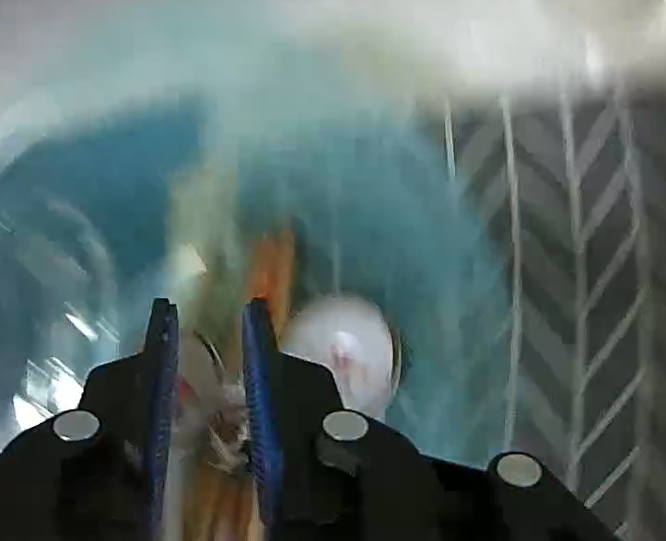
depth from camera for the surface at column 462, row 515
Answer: 79 mm
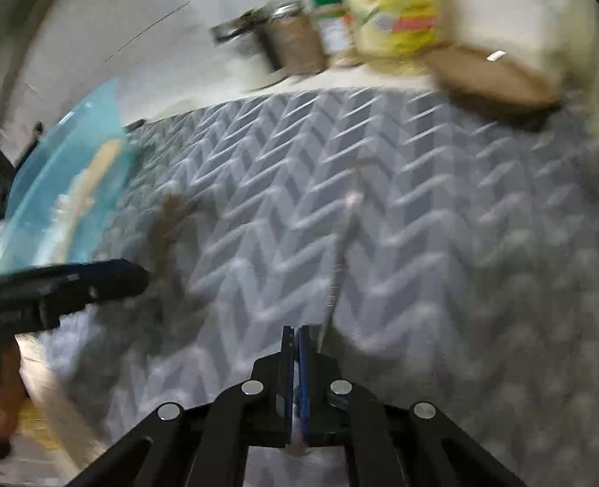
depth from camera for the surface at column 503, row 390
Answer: 85 mm
